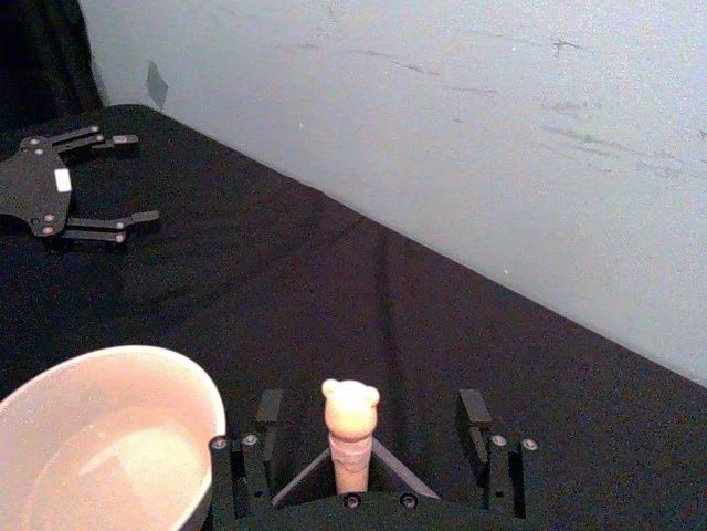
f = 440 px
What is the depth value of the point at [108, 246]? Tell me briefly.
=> About 11.7 in.
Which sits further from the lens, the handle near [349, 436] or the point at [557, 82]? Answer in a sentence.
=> The point at [557, 82] is more distant.
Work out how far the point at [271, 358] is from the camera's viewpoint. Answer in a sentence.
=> I'd estimate 13.9 in.
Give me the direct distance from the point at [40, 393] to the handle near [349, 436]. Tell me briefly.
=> About 8.2 in, straight-line.
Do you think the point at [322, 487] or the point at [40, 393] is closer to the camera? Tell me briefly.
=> The point at [322, 487].
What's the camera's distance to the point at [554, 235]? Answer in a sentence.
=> That's 14.9 in.
